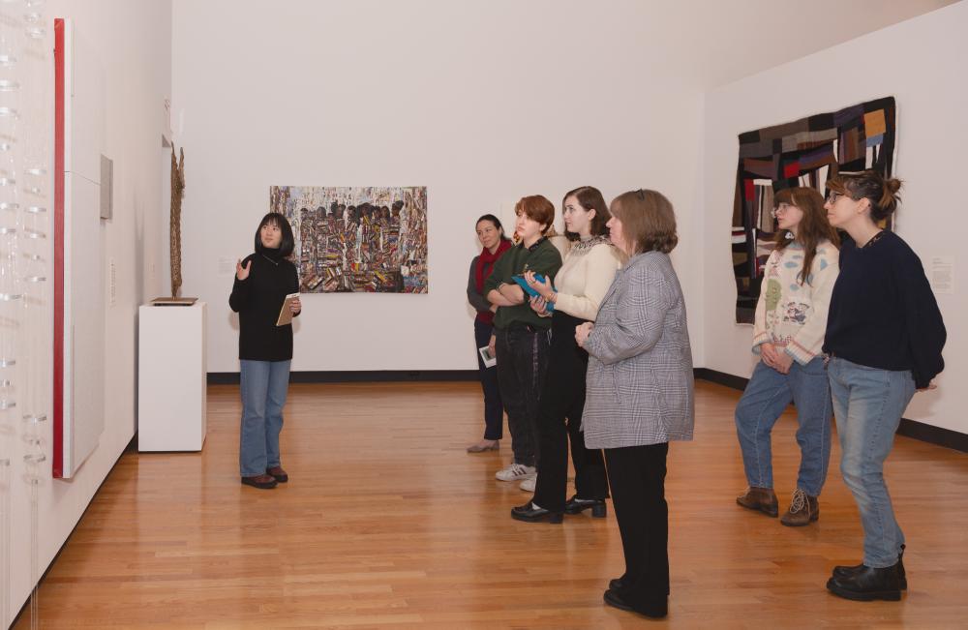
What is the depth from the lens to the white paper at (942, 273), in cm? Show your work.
Opposite edges: (940, 256), (940, 294)
Actual size parallel to the image plane: about 28.9 cm
Apparent size = 294 - 256 = 38 px
Focal length: about 950 px
Distance from the camera = focal length * actual size / apparent size = 950 * 28.9 / 38 = 722.5 cm
